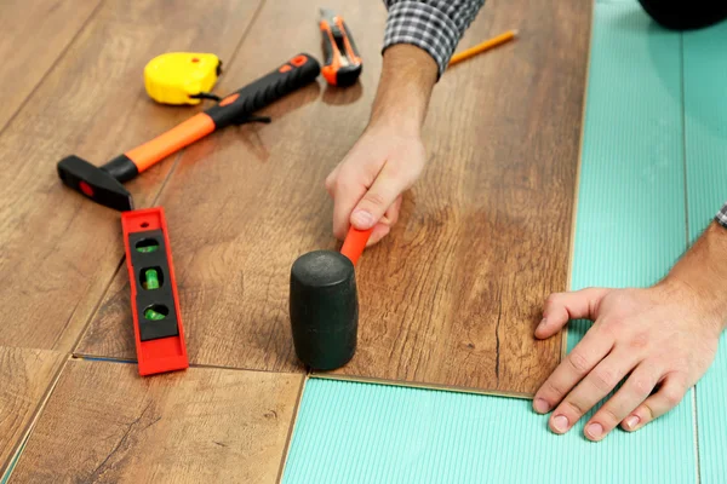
Q: distance between the rubber mallet @ 326,304 and the spot at pixel 244,338?
Options: 0.14 meters | 0.09 meters | 0.39 meters | 0.24 meters
Answer: 0.14 meters
camera-to-pencil @ 484,46 minus camera-to-rubber mallet @ 326,304?
Options: 0.22 meters | 1.00 meters | 0.47 meters
Answer: 0.47 meters
Say the depth of the red spirit level @ 153,293.
Options: 1.81 meters | 1.18 meters
Answer: 1.18 meters
